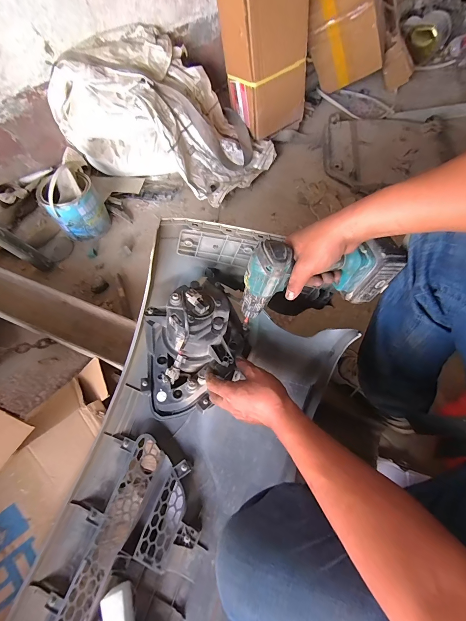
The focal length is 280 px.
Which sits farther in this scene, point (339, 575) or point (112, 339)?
point (112, 339)

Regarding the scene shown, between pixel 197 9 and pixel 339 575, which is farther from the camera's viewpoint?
pixel 197 9

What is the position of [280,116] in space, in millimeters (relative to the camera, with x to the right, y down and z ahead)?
(184, -745, 1086)

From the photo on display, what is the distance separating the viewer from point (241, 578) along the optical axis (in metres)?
0.319

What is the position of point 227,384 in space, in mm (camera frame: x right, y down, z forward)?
(-9, 123, 469)

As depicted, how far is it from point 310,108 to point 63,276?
3.950 ft

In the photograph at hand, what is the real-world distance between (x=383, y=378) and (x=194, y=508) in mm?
472

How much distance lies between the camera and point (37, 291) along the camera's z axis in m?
0.818

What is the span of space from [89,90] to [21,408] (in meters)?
0.940

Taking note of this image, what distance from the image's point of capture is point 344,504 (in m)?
0.309

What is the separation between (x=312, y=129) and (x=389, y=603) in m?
1.388

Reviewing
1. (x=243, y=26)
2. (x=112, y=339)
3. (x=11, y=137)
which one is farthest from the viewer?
(x=11, y=137)

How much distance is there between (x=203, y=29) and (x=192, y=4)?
0.087m

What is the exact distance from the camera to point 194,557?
0.544 meters

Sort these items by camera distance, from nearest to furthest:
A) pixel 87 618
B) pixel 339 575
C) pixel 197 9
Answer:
pixel 339 575
pixel 87 618
pixel 197 9

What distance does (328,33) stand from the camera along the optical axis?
3.371 feet

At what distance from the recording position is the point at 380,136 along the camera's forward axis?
1.095 metres

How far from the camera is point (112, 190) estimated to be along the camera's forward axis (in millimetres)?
1055

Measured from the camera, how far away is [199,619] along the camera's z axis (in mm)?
510

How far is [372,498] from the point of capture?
0.992 ft

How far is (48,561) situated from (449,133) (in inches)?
70.96

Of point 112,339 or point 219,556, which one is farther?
point 112,339

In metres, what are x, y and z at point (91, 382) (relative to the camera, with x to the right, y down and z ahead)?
(-0.344, 0.175, 0.684)
